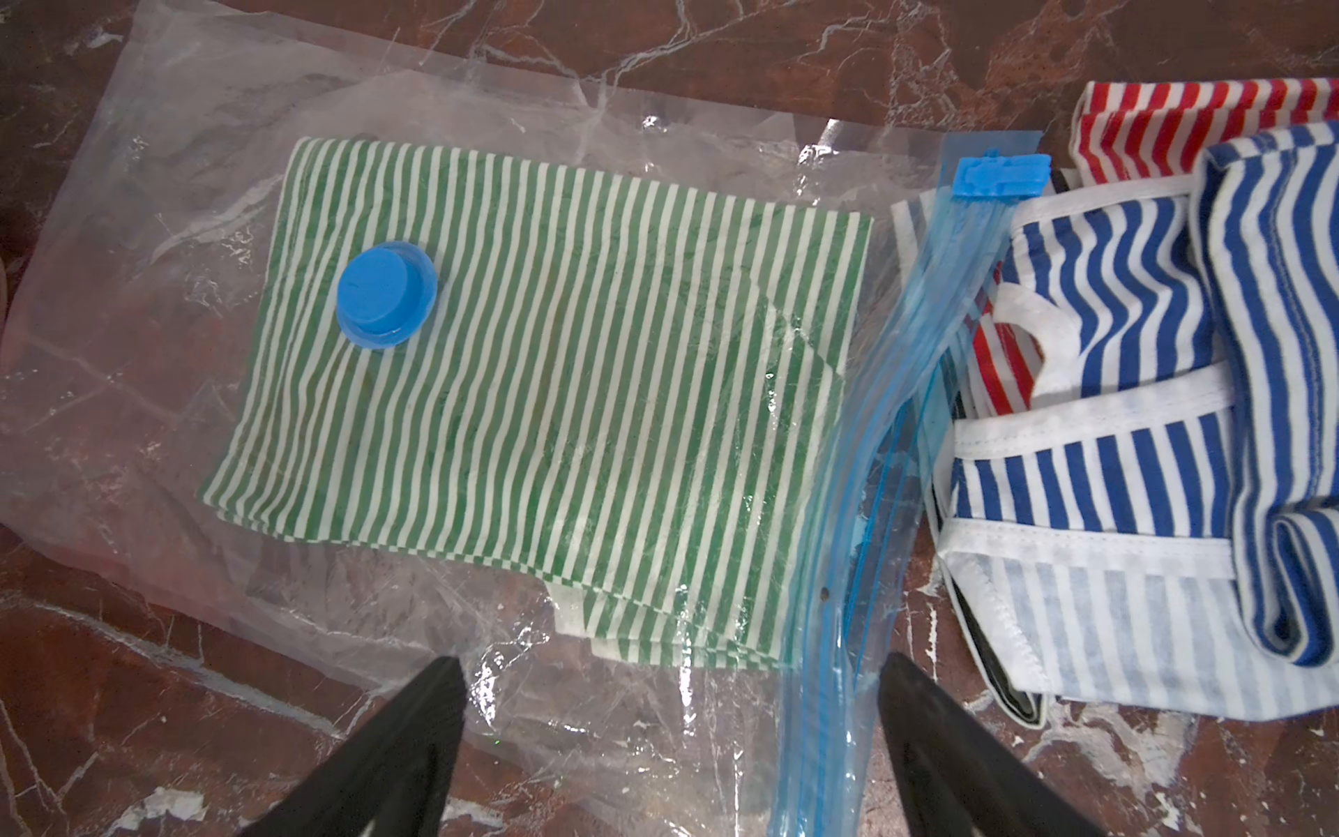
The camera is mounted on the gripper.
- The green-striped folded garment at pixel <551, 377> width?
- My estimate is 18.9 cm.
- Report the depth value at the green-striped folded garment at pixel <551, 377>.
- 22.9 cm, roughly.
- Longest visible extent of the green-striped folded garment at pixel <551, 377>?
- 29.2 cm, roughly.
